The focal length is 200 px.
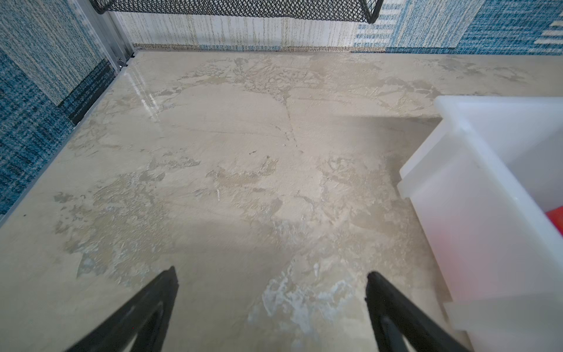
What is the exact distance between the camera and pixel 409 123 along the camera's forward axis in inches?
9.77

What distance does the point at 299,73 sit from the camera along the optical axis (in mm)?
313

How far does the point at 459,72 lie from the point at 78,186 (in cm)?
53.1

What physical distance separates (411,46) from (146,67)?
1.549 feet

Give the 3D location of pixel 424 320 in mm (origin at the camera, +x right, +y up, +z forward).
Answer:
(49, -45, 63)

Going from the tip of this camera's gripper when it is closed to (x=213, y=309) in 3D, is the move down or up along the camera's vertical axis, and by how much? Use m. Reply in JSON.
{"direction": "down", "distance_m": 0.042}

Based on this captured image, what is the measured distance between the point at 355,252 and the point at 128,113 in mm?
306

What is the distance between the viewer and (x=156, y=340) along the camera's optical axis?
80 millimetres

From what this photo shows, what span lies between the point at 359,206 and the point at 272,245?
0.09 m

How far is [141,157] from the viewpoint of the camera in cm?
21.9

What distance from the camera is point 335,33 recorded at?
35.4cm

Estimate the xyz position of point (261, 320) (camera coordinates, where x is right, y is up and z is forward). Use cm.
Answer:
(-0.7, -9.8, 13.7)

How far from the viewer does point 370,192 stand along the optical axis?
0.634ft

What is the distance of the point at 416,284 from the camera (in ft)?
0.49

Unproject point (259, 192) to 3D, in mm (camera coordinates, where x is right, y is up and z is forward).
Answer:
(-12, -20, 194)

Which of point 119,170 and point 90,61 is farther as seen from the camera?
point 90,61

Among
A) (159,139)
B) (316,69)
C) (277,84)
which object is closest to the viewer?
(159,139)

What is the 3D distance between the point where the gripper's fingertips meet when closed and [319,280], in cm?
7.4

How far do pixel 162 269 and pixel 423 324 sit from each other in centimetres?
16.5

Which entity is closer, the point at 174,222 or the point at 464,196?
the point at 464,196

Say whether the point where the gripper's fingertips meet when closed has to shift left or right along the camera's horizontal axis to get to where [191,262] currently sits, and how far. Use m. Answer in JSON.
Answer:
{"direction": "left", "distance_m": 0.064}

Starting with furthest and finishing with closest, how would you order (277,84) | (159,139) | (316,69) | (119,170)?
(316,69)
(277,84)
(159,139)
(119,170)

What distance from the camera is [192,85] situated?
294 mm

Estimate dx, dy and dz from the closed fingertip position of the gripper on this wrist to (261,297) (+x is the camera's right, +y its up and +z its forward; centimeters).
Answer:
(-0.7, -3.6, 5.1)

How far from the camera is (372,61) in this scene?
1.094 feet

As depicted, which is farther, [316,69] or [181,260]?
[316,69]
